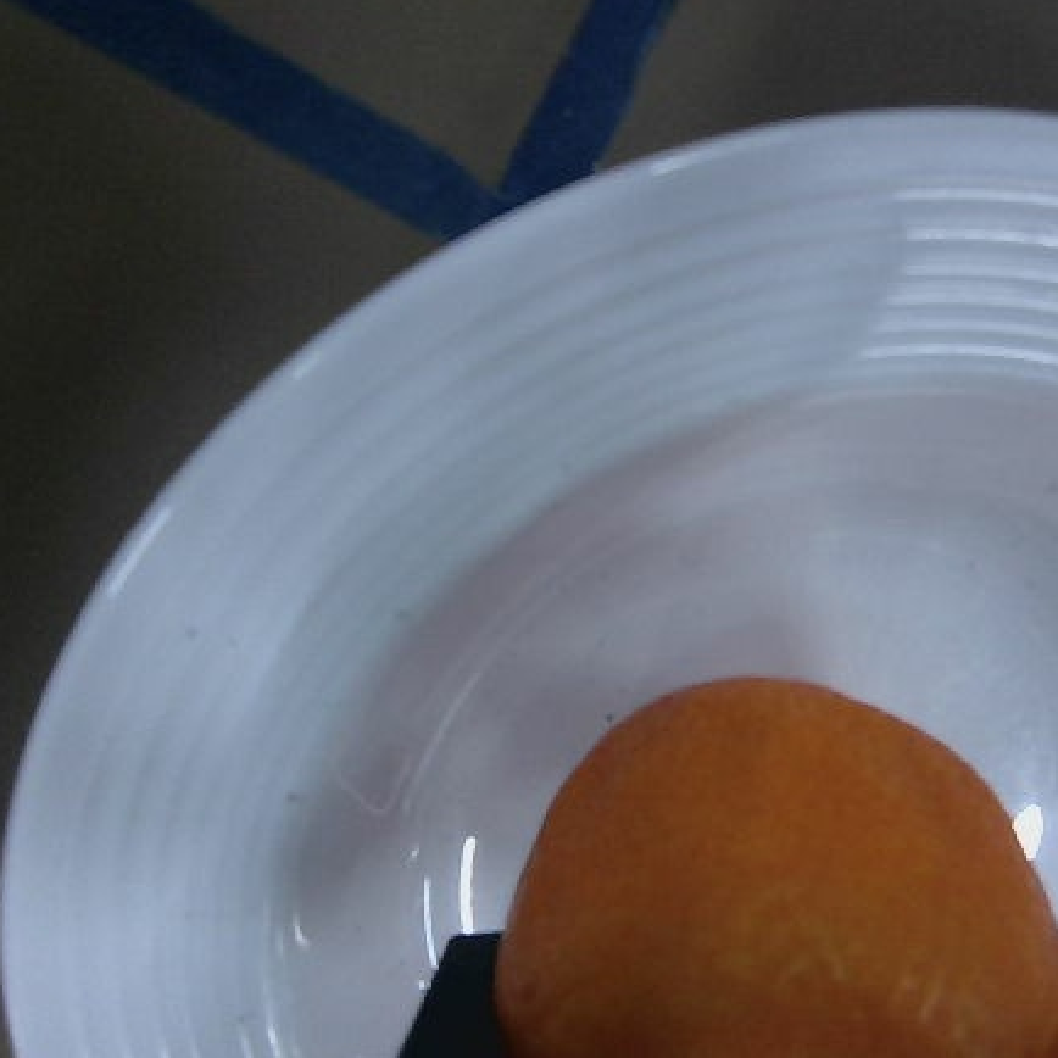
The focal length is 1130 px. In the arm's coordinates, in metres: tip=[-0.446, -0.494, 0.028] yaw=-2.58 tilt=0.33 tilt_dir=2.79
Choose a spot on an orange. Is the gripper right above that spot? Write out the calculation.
Orange: pixel (783, 942)
Where the gripper would land: (710, 845)
Error right in the picture ≈ -0.007 m (as if seen from straight overhead; perspective puts the point's pixel right of the landing spot)
Error up in the picture ≈ 0.033 m (as if seen from straight overhead; perspective puts the point's pixel below the landing spot)
Picture right, in the arm's axes = (cos(yaw), sin(yaw)) = (cos(-2.58), sin(-2.58)) = (-0.846, -0.533)
Picture up, in the arm's axes = (-sin(yaw), cos(yaw)) = (0.533, -0.846)
Move = error right * picture right + error up * picture up = -0.007 * (-0.846, -0.533) + 0.033 * (0.533, -0.846) = (0.024, -0.024) m
Goal = tip + move = (-0.446, -0.494) + (0.024, -0.024) = (-0.422, -0.518) m
Distance to move = sqrt(0.024^2 + (-0.024)^2) = 0.034 m
Lined up (within 0.02 m)? 0.034 >= 0.02, so no
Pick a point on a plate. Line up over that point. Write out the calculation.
Plate: pixel (1022, 430)
Where the gripper would land: (710, 845)
Error right in the picture ≈ 0.038 m
Error up in the picture ≈ 0.075 m
Picture right, in the arm's axes = (cos(yaw), sin(yaw)) = (cos(-2.58), sin(-2.58)) = (-0.846, -0.533)
Picture up, in the arm's axes = (-sin(yaw), cos(yaw)) = (0.533, -0.846)
Move = error right * picture right + error up * picture up = 0.038 * (-0.846, -0.533) + 0.075 * (0.533, -0.846) = (0.008, -0.084) m
Goal = tip + move = (-0.446, -0.494) + (0.008, -0.084) = (-0.438, -0.578) m
Distance to move = sqrt(0.008^2 + (-0.084)^2) = 0.084 m
Lined up already (within 0.02 m)? 0.084 >= 0.02, so no
